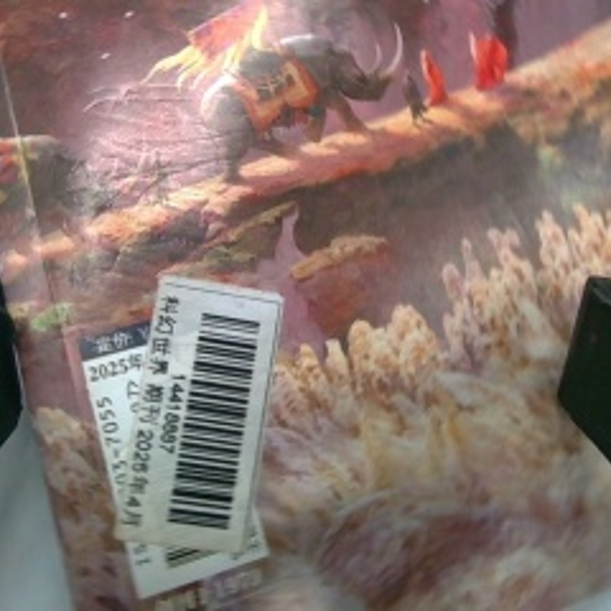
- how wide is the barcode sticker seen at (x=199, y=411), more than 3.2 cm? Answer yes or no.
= No
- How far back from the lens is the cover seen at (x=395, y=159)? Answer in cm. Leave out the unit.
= 9
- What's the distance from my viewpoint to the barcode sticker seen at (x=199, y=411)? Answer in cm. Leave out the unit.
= 8
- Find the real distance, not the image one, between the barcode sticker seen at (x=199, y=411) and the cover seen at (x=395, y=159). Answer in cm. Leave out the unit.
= 5
